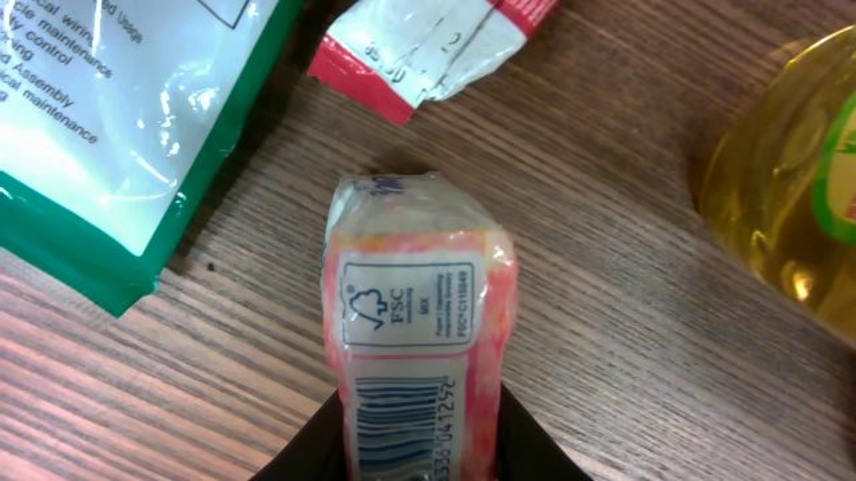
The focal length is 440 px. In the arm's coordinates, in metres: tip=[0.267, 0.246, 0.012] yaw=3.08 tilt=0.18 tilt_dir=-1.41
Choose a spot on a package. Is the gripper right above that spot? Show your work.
Package: pixel (420, 262)
Where the gripper would land: (426, 347)
Offset right in the picture ≈ 0.002 m
Offset up in the picture ≈ 0.040 m
Picture right, in the arm's axes = (cos(yaw), sin(yaw)) = (cos(3.08), sin(3.08)) = (-0.998, 0.062)
Picture up, in the arm's axes = (-sin(yaw), cos(yaw)) = (-0.062, -0.998)
Move = offset right × picture right + offset up × picture up = 0.002 × (-0.998, 0.062) + 0.040 × (-0.062, -0.998) = (-0.004, -0.040) m
Target = tip + move = (0.267, 0.246) + (-0.004, -0.040) = (0.263, 0.206) m
Length of the move = √((-0.004)² + (-0.040)²) = 0.040 m
Lined up (within 0.02 m)? 0.040 ≥ 0.02, so no
